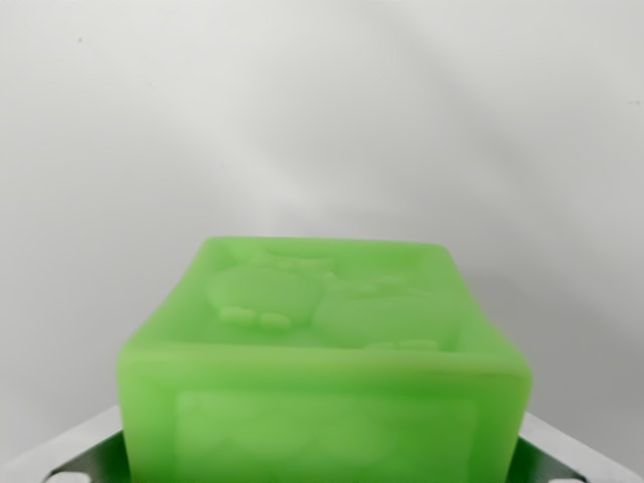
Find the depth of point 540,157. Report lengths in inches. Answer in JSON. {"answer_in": 6.5}
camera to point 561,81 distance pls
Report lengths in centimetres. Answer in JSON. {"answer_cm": 15.9}
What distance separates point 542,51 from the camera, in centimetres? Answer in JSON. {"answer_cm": 15.6}
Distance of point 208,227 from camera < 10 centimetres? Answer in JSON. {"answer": false}
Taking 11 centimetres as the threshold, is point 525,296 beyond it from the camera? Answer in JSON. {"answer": true}
